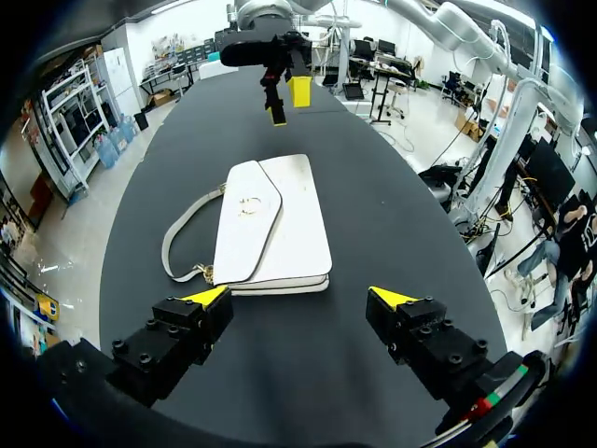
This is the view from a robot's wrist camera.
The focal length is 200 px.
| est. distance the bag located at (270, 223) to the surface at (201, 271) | 13.0 centimetres. |
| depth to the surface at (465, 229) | 89.6 centimetres. |
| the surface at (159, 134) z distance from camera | 53.6 centimetres. |
